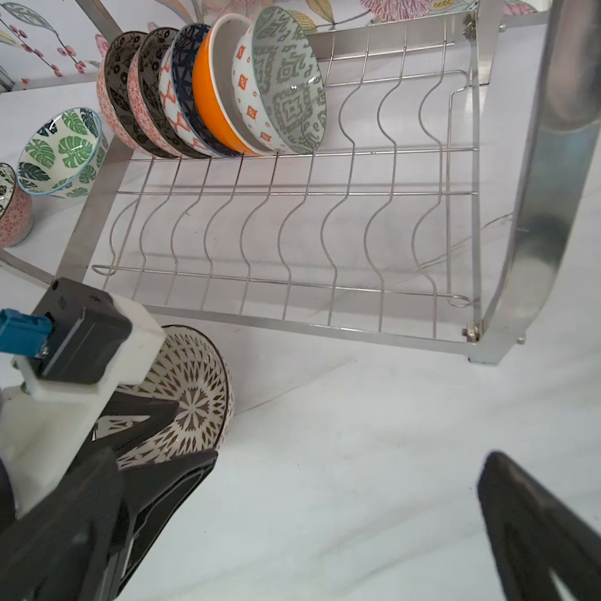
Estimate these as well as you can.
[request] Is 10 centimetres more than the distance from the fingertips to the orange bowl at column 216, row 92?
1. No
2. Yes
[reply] 1
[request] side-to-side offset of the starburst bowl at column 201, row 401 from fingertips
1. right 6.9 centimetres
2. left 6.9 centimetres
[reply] 2
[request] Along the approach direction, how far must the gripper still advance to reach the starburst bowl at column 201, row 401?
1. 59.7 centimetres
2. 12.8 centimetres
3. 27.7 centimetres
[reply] 2
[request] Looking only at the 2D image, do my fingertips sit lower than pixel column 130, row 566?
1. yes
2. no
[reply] 2
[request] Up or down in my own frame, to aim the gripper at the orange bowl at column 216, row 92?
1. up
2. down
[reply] 1
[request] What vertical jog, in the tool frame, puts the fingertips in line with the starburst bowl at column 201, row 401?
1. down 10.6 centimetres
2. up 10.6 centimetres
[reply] 1
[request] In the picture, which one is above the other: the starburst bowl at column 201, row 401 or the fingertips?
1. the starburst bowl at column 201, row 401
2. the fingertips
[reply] 1
